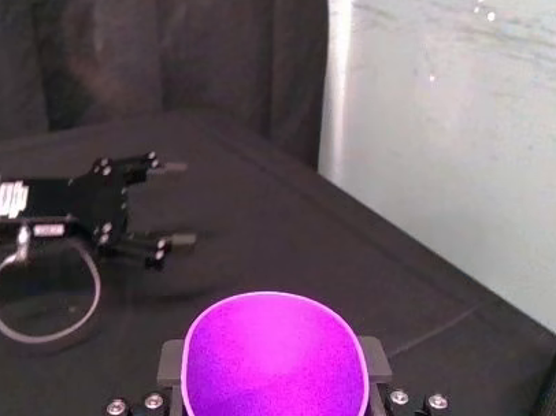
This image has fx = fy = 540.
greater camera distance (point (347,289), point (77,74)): point (77,74)
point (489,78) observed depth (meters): 0.787
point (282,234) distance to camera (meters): 0.596
